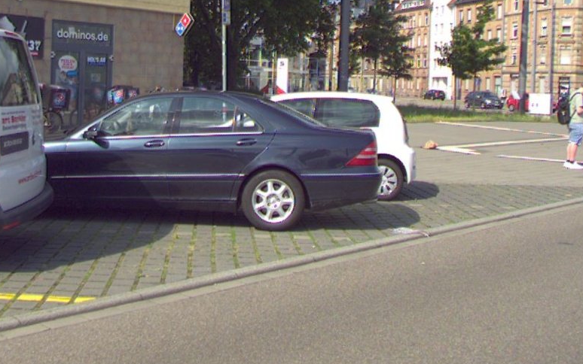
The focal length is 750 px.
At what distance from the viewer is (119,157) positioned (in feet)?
25.3

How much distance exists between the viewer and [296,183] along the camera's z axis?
7.82m

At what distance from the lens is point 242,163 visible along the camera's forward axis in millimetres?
7799

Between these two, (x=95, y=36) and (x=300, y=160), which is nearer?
(x=300, y=160)

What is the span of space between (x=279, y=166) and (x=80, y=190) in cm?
210

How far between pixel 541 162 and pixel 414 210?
8279 mm

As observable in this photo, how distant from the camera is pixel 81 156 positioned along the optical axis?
303 inches

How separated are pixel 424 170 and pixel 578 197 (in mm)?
3533

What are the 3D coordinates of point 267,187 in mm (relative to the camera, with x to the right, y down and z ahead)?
(-271, 51, 7966)

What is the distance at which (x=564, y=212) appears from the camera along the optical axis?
33.7 ft

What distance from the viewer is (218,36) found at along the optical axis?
47707 mm

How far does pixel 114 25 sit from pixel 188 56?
1429 inches

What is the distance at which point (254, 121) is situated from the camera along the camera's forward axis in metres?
7.90

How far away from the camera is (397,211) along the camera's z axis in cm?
963

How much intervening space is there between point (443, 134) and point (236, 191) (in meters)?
17.4

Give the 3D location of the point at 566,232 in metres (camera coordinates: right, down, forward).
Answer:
(2.87, 0.48, 8.83)

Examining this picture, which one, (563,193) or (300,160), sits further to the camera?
(563,193)

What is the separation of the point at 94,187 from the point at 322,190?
2382 millimetres

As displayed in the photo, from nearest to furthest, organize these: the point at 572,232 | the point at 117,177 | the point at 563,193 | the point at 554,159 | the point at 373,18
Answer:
the point at 117,177 < the point at 572,232 < the point at 563,193 < the point at 554,159 < the point at 373,18

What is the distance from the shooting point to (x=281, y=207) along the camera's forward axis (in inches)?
311

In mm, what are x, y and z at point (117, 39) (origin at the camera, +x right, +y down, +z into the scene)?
(-4596, -3630, 19267)

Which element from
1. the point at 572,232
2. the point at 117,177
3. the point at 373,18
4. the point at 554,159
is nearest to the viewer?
the point at 117,177

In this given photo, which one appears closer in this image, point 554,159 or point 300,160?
point 300,160
